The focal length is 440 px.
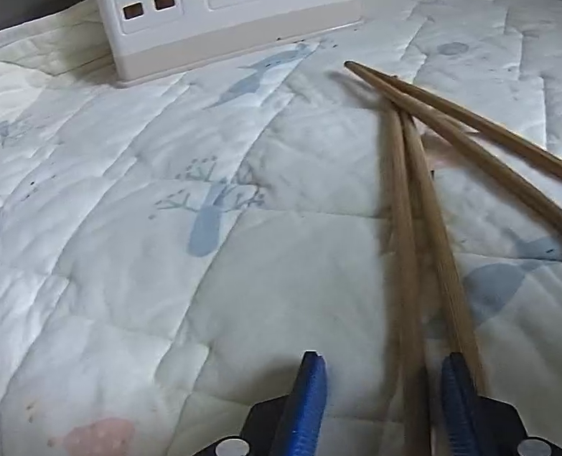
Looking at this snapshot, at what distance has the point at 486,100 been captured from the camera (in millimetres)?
217

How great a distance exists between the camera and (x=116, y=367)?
0.460 ft

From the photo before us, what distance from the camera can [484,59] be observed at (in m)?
0.252

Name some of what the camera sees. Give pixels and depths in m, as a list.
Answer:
- quilted mat [92,256]: 0.179 m

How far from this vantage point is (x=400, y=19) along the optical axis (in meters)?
0.317

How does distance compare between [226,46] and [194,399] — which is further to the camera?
[226,46]

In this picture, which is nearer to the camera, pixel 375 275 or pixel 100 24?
pixel 375 275

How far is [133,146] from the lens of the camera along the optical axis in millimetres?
233

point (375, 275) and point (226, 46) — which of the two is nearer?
point (375, 275)

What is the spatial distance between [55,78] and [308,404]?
348 millimetres

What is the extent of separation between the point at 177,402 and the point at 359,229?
90mm

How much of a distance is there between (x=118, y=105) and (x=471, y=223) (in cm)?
23.2

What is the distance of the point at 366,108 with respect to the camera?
0.223 m

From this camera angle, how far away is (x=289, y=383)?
0.416 feet

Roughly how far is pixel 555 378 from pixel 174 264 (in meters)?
0.140

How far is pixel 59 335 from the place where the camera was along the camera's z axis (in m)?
0.153

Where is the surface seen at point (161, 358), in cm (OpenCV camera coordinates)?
(-4.2, 4.2, 14.0)

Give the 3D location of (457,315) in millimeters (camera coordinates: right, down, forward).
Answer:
(55, 27, 129)
